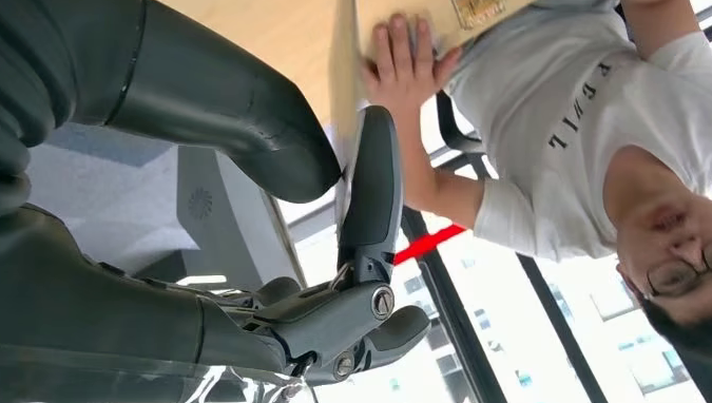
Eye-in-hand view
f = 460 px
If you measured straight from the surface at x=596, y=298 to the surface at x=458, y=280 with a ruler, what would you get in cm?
around 102 cm

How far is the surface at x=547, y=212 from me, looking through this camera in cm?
around 84 cm

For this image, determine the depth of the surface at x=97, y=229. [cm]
around 248 cm

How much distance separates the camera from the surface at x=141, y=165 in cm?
around 206 cm

